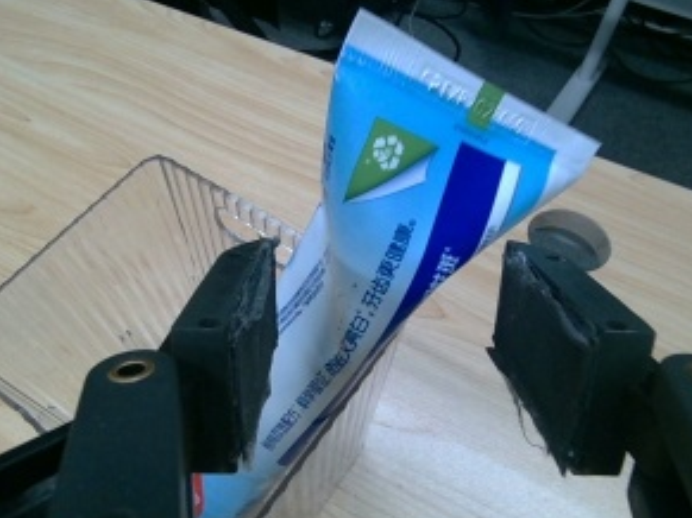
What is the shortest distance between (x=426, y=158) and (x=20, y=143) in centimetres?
36.3

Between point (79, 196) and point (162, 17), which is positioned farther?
point (162, 17)

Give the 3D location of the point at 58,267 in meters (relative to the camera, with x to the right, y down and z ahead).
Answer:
(-0.096, 0.003, 0.172)

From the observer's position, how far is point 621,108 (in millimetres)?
1423

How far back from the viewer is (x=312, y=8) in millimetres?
1454

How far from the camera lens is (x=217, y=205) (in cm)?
18.1

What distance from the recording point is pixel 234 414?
0.07m

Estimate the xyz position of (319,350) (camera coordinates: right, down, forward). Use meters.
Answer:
(-0.006, 0.021, 0.118)

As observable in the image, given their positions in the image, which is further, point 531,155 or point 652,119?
point 652,119

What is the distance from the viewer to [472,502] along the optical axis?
8.79 inches

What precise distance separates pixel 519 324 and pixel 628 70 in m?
1.75

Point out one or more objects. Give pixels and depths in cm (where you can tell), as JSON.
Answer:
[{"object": "small grey round disc", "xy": [567, 238], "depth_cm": 32.4}, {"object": "clear plastic holder", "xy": [67, 324]}]

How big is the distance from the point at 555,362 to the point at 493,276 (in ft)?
0.73

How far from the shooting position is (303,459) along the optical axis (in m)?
0.13

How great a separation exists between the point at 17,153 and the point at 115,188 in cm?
23.5

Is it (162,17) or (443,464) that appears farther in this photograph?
(162,17)

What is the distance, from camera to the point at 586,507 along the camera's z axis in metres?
0.22

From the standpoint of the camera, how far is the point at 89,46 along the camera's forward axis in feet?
1.42
